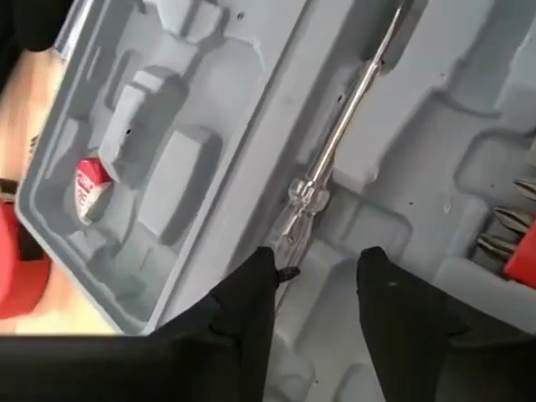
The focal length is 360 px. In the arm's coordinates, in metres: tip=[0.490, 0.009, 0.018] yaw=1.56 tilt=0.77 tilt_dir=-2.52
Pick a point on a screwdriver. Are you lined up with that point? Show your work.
Screwdriver: at (308, 194)
Where the gripper would land if it went straight down: (335, 269)
Offset right in the image ≈ -0.003 m
Offset up in the image ≈ 0.023 m
Image right, in the arm's axes = (cos(yaw), sin(yaw)) = (cos(1.56), sin(1.56)) = (0.011, 1.000)
Image up, in the arm's axes = (-sin(yaw), cos(yaw)) = (-1.000, 0.011)
Move = offset right × image right + offset up × image up = -0.003 × (0.011, 1.000) + 0.023 × (-1.000, 0.011) = (-0.023, -0.003) m
Target = tip + move = (0.490, 0.009) + (-0.023, -0.003) = (0.467, 0.006) m
Length of the move = √((-0.023)² + (-0.003)²) = 0.023 m
Lined up (within 0.02 m)? 0.023 ≥ 0.02, so no
